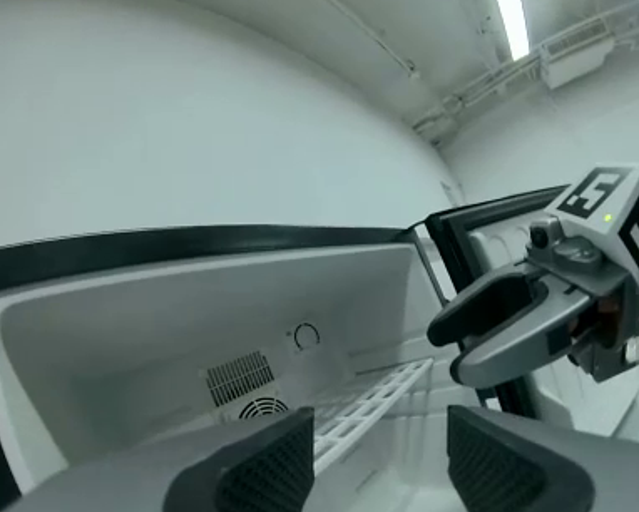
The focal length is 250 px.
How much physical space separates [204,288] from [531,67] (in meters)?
4.211

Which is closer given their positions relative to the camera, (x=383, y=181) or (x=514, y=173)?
(x=383, y=181)

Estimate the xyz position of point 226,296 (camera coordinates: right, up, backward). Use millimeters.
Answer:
(-73, -31, -199)

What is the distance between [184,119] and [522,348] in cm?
118.8

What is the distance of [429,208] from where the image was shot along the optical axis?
2.168 m

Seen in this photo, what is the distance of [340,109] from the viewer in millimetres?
1857

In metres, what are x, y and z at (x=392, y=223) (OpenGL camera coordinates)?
(0.465, 0.220, -1.600)

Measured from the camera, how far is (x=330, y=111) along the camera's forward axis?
67.94 inches

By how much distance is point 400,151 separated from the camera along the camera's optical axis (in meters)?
2.321

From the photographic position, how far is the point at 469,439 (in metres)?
0.059

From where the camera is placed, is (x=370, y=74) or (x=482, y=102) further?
(x=482, y=102)

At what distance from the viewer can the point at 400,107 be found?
280.9 centimetres

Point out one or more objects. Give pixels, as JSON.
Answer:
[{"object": "strip light", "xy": [506, 4]}]

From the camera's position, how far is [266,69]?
56.77 inches

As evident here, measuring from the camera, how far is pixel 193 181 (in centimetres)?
84.8

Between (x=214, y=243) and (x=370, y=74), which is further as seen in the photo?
(x=370, y=74)

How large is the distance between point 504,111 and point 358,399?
4377mm

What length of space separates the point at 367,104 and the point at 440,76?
47.66 inches
